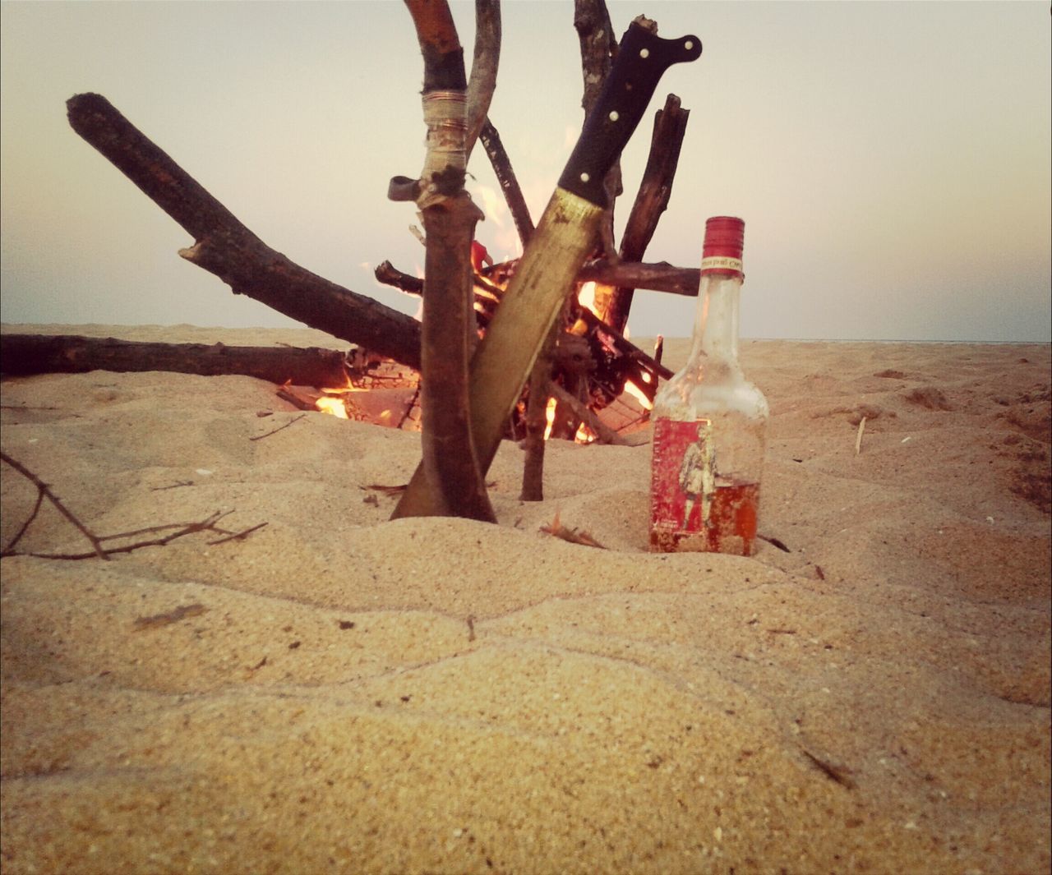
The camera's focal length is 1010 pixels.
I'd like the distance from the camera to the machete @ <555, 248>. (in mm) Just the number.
749
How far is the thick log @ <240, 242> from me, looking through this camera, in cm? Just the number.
81.9
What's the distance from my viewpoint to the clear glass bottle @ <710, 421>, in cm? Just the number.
72.7
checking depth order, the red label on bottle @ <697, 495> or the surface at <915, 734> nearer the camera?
surface at <915, 734>
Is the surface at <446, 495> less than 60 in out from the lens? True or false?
True
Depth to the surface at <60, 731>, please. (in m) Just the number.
0.494
